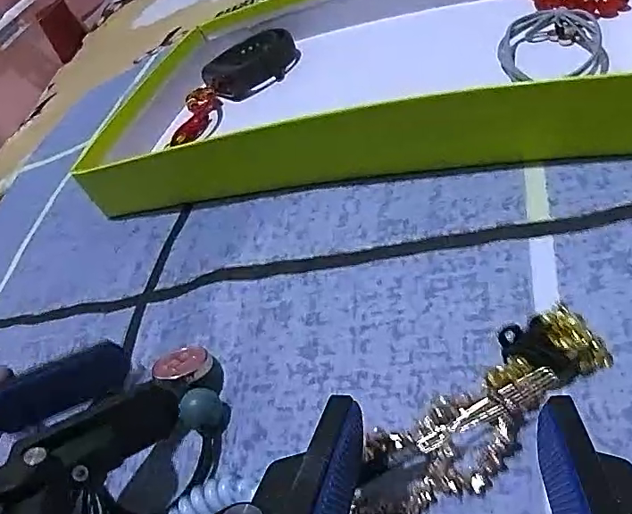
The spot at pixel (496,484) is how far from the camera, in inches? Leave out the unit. 4.4
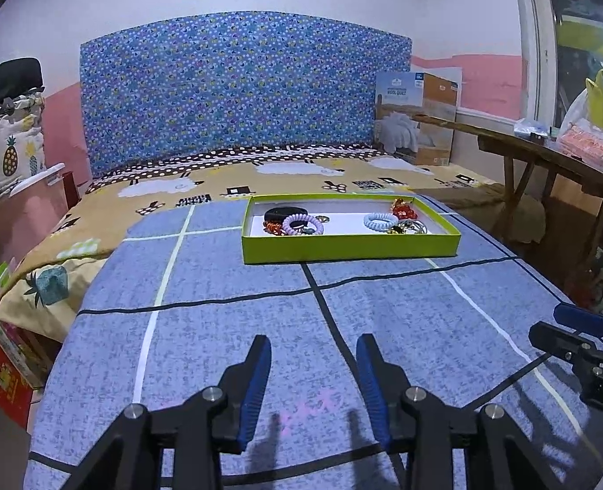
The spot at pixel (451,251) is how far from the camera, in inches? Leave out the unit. 12.7
